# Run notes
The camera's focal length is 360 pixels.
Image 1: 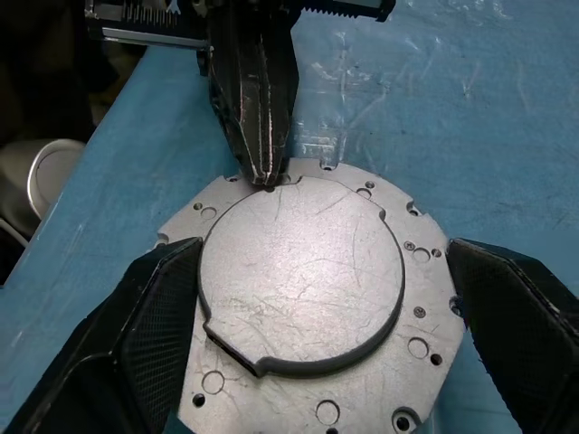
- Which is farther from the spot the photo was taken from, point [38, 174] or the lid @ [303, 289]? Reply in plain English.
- Point [38, 174], by depth.
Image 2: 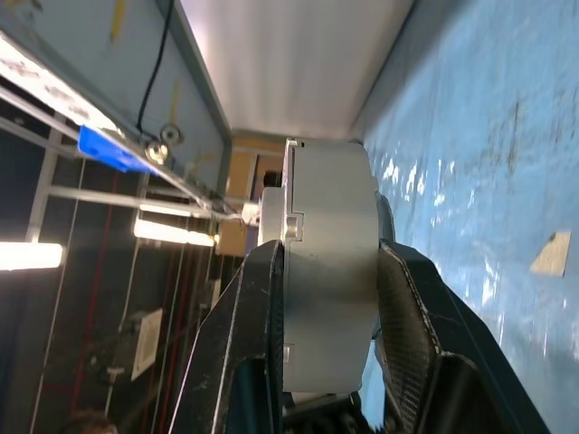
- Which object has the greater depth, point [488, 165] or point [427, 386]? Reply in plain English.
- Point [488, 165], by depth.
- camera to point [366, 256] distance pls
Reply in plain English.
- 9.3 centimetres.
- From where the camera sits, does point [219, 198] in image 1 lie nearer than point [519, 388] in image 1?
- No
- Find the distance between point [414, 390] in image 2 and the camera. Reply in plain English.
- I'd say 6.5 centimetres.
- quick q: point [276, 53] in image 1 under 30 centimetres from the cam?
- Yes
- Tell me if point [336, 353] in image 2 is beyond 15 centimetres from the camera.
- No
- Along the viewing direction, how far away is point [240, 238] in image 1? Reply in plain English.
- Approximately 9.9 centimetres.
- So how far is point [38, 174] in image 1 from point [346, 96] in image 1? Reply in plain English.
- I get 24.5 centimetres.
